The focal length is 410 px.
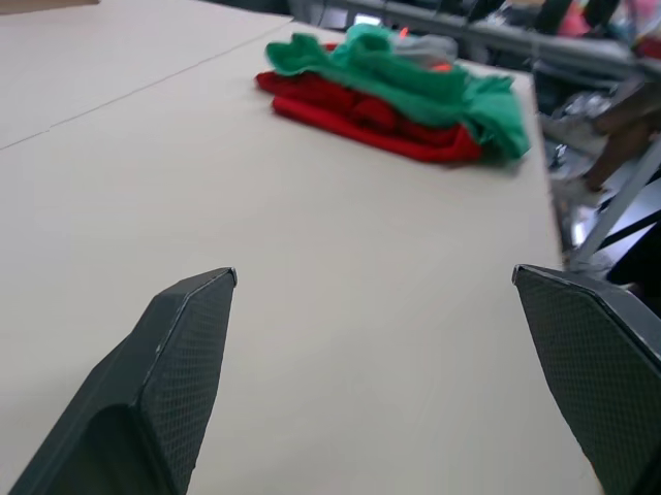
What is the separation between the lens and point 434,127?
0.370 m

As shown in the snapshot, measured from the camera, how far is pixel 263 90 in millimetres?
437

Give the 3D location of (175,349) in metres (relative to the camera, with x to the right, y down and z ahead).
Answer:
(-0.025, 0.016, 0.065)

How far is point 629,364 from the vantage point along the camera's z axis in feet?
0.206

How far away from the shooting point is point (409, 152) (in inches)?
14.27

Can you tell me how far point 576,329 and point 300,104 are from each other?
1.214ft

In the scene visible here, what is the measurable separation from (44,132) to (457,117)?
33.2 centimetres

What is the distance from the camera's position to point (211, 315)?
8.3cm

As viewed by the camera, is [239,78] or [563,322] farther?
[239,78]

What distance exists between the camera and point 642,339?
2.43 inches

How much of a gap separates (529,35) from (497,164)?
76.6 centimetres

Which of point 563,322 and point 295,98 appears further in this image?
point 295,98

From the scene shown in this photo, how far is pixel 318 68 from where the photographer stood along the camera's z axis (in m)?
0.411

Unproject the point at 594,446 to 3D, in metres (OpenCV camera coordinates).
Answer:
(0.046, 0.034, 0.069)

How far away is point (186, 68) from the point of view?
0.456 metres

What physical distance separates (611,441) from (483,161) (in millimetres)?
349

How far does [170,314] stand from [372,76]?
36.8 cm

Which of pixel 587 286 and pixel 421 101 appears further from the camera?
pixel 421 101

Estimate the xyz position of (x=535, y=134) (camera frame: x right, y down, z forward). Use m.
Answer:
(0.234, -0.128, 0.458)

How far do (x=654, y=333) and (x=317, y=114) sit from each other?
36.1 cm

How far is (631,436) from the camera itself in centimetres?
6.1
